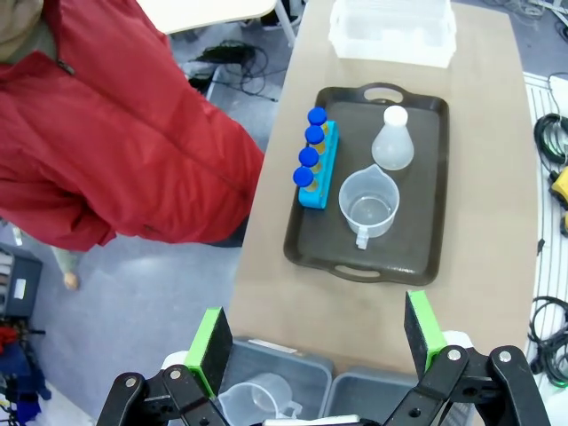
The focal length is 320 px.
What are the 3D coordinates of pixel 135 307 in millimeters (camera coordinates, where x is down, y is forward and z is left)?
(532, 1737, 910)

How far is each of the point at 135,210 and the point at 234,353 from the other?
1.109 ft

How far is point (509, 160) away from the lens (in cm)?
55.3

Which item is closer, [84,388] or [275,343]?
[275,343]

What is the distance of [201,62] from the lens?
2.004m

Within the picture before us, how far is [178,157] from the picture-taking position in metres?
0.604

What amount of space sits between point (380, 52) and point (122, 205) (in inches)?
25.11

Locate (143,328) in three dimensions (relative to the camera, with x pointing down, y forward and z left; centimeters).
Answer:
(64.5, 168.7, 84.3)

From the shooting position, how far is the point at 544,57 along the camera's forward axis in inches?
54.51

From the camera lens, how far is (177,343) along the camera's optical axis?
160.5 cm

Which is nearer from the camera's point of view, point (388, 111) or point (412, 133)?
point (388, 111)

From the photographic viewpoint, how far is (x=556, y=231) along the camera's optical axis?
0.601 metres

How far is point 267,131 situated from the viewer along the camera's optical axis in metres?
1.774

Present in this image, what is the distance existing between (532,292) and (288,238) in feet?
1.632

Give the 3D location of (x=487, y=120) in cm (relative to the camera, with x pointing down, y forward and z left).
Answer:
(-21.4, 58.5, -43.6)

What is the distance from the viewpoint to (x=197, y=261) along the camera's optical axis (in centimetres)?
169.8

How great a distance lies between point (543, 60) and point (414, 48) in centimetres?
167.0

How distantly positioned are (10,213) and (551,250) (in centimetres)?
113.1

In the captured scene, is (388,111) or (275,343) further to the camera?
(275,343)

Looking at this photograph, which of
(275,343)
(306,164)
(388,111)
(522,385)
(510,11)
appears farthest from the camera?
(510,11)

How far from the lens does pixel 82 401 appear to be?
1.688m

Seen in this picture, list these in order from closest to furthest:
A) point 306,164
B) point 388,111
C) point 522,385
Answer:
point 522,385 < point 388,111 < point 306,164

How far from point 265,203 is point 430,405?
60.7 centimetres
